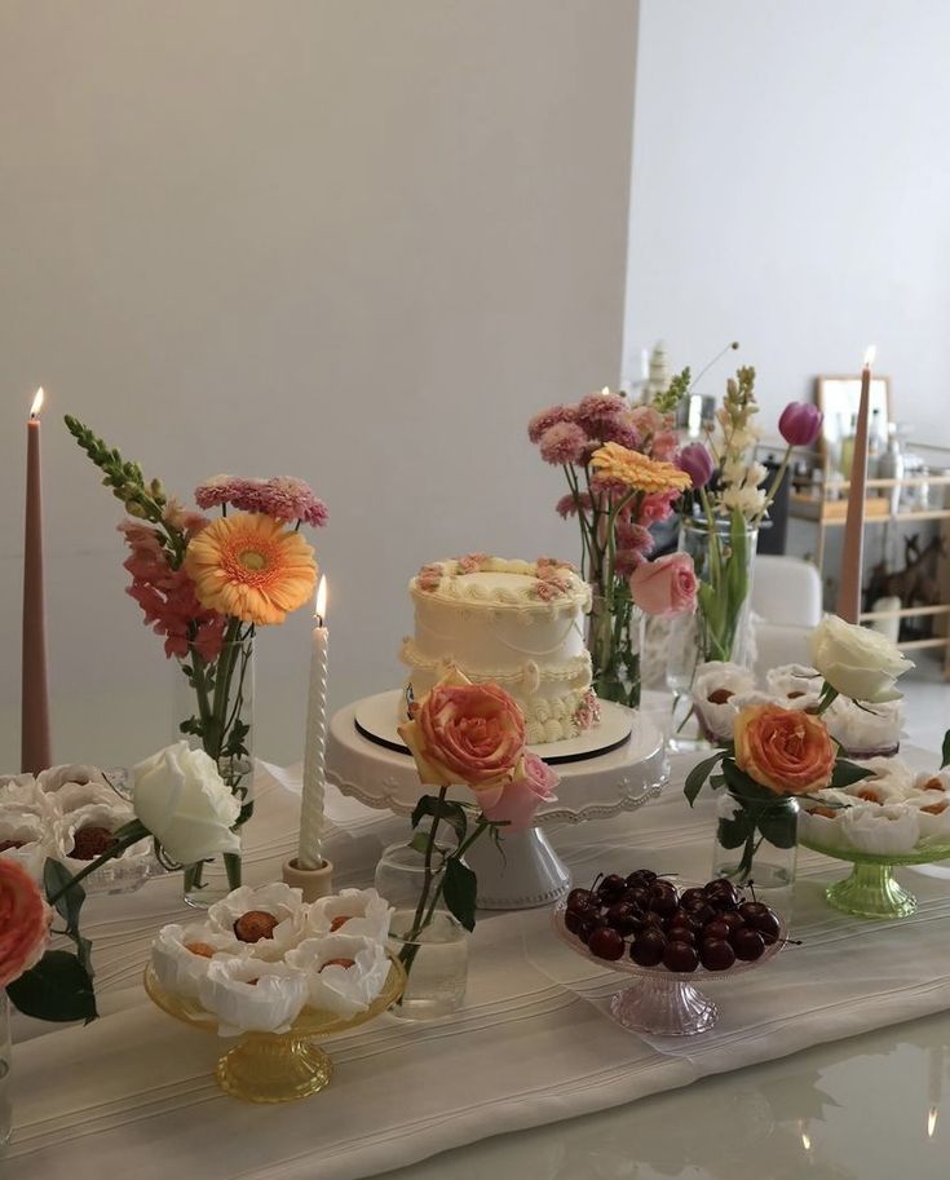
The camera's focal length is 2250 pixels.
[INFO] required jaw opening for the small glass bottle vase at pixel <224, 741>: 6 cm.
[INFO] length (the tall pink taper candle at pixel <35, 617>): 31 cm.
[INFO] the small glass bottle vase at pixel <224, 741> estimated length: 21 cm.
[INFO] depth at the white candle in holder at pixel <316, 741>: 164 cm.
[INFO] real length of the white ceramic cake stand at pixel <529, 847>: 27 cm.
